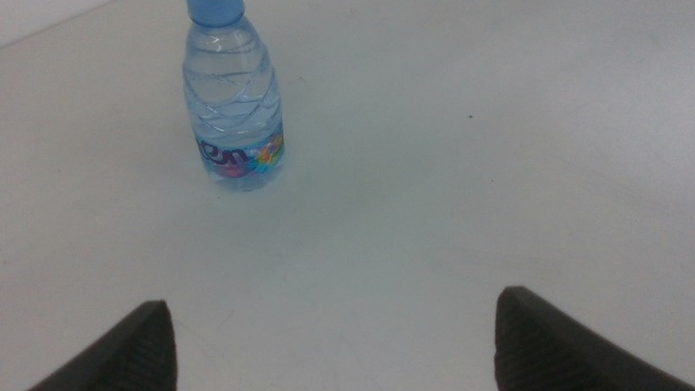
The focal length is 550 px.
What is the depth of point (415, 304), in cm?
37.0
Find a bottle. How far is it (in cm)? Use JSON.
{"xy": [230, 81], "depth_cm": 32.9}
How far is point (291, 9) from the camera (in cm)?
56.7
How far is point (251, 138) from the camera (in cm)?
36.1
